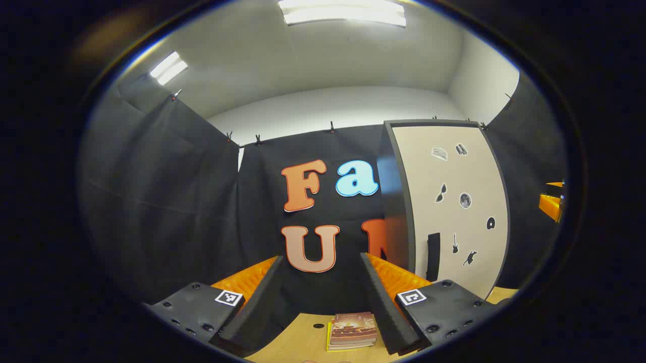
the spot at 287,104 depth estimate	187.6 centimetres.
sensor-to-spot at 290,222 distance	84.4 centimetres.
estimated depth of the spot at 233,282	8.2 centimetres.
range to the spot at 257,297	7.0 centimetres.
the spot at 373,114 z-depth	166.5 centimetres.
